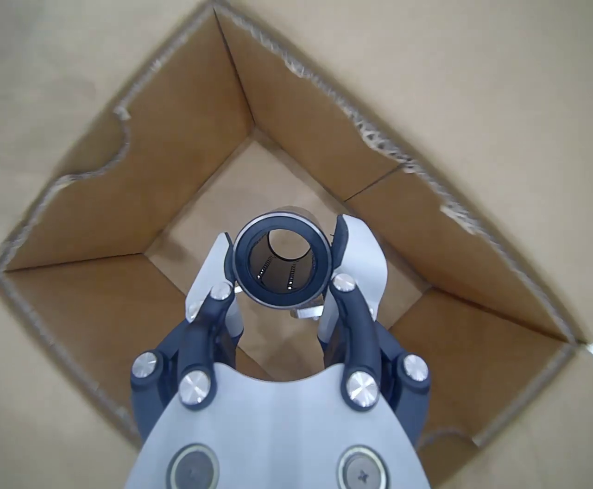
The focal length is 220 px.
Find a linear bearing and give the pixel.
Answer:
[282, 273]

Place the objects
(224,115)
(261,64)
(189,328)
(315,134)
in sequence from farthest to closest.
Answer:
(224,115) > (315,134) > (261,64) > (189,328)

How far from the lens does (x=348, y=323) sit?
0.243ft

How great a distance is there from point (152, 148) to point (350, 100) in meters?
0.150

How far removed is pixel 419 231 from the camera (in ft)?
0.506

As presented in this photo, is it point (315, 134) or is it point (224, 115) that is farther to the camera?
point (224, 115)

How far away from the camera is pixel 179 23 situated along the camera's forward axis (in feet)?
0.376

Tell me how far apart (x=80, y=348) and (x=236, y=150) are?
23.4cm

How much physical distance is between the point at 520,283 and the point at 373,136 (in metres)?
0.108

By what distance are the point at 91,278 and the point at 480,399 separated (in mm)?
312

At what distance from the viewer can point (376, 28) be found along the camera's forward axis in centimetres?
9.4

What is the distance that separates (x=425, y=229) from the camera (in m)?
0.145

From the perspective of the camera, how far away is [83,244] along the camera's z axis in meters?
0.184

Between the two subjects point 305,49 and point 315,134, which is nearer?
point 305,49

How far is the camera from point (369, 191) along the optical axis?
0.166m

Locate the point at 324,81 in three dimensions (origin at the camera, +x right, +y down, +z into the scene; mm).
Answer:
(18, -76, 107)

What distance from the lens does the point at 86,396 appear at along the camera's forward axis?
123mm

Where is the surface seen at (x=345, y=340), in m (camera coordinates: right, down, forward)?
(0.019, 0.035, 0.072)
